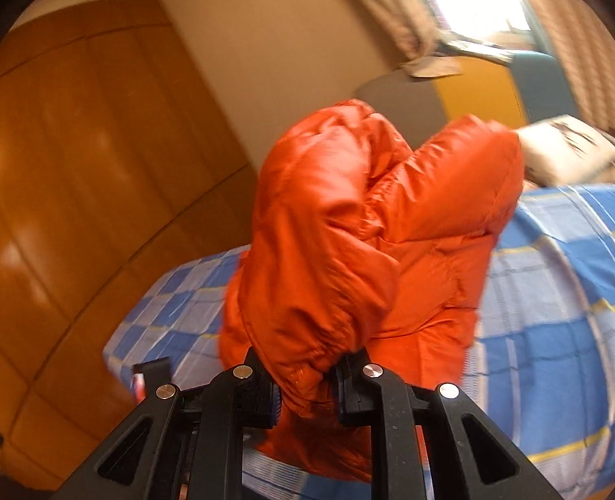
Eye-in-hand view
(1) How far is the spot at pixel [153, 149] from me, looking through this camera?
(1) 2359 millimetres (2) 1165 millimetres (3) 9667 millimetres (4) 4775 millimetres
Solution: 2
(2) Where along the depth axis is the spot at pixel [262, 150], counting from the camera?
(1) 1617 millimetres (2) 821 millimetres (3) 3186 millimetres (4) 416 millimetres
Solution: 1
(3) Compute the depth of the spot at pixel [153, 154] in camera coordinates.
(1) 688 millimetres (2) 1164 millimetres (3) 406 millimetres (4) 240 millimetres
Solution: 2
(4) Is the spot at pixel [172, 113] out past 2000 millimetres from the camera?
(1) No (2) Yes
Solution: 1
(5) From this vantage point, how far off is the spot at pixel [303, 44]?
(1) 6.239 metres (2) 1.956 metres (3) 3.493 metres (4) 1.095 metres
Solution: 4
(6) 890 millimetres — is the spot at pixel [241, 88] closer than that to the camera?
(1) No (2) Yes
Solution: 1
